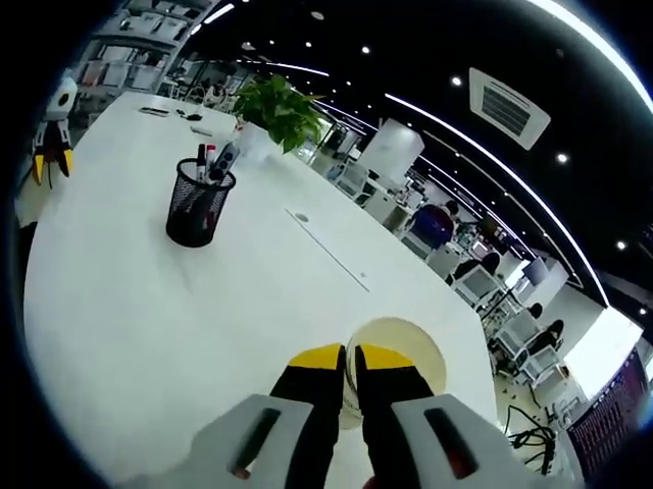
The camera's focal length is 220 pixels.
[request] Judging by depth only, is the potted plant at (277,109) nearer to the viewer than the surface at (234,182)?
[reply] nope
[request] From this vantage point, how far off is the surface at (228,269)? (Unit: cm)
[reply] 26.3 cm from the camera.
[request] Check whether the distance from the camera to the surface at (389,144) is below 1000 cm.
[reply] yep
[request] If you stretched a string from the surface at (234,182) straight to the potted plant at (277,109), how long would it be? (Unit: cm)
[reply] Somewhere around 45.8 cm.
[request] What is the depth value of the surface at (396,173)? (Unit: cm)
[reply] It's about 476.9 cm away.
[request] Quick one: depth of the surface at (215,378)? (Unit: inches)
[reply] Its depth is about 5.7 in.
